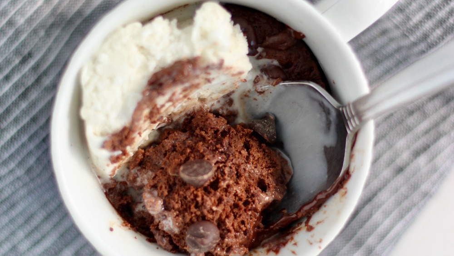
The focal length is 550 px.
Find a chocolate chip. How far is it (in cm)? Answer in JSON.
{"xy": [202, 237], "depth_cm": 15.5}
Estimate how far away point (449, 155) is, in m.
0.205
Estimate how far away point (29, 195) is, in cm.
19.0
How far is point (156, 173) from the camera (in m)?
0.166
